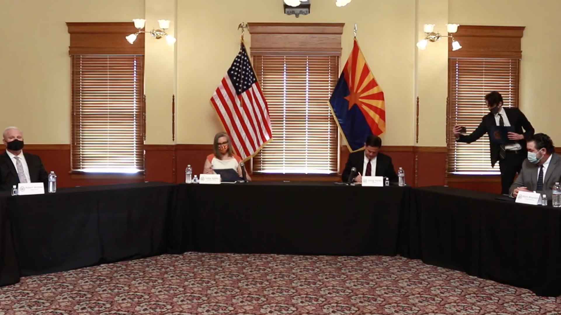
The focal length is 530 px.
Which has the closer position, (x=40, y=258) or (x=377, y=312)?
(x=377, y=312)

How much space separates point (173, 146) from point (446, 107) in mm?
3802

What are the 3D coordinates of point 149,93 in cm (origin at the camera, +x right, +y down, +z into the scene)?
(-179, -87, 725)

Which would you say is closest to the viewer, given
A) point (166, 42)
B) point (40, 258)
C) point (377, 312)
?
point (377, 312)

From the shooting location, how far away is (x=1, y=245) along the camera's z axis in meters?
4.21

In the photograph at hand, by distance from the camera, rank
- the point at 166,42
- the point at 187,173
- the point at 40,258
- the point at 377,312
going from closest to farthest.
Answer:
the point at 377,312 < the point at 40,258 < the point at 187,173 < the point at 166,42

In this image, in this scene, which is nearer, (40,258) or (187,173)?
(40,258)

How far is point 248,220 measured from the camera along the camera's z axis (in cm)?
534

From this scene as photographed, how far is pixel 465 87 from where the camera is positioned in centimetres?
759

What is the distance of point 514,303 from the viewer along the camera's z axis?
3877 mm

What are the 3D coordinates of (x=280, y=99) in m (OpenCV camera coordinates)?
(0.00, -0.82, 7.55)

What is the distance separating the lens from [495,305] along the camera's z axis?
3.82m

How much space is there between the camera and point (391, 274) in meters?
4.69

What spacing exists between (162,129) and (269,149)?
1512 millimetres

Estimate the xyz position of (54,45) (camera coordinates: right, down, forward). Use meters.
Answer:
(-3.17, -1.58, 7.48)

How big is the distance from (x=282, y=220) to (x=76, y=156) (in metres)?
3.76

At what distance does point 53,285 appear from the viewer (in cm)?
425

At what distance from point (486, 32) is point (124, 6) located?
5.09 metres

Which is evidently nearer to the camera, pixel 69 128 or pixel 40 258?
pixel 40 258

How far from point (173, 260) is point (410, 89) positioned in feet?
13.7

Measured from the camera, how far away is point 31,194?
4.51 meters

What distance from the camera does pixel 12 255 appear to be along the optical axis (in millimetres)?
4289

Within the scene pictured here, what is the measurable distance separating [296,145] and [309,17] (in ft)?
5.90
